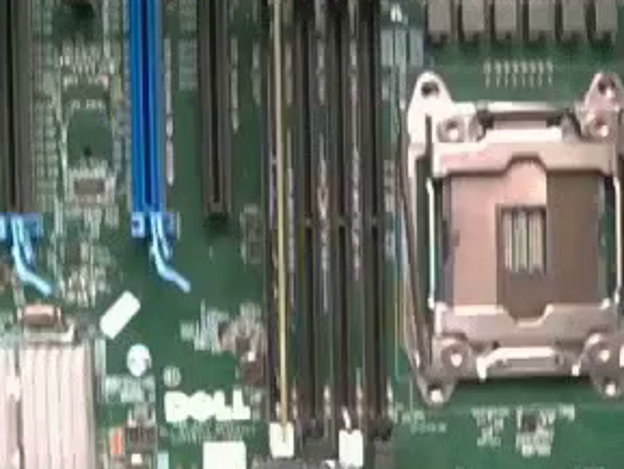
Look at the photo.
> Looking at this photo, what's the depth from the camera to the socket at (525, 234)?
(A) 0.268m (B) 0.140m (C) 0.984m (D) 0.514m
A
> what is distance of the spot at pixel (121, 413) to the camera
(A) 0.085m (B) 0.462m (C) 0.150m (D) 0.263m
D
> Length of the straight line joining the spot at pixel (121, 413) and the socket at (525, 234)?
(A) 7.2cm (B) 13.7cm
B
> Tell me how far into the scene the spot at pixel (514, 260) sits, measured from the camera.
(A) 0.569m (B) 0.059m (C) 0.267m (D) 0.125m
C
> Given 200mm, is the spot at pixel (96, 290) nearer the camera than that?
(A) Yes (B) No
B
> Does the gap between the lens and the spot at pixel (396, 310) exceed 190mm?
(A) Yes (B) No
A
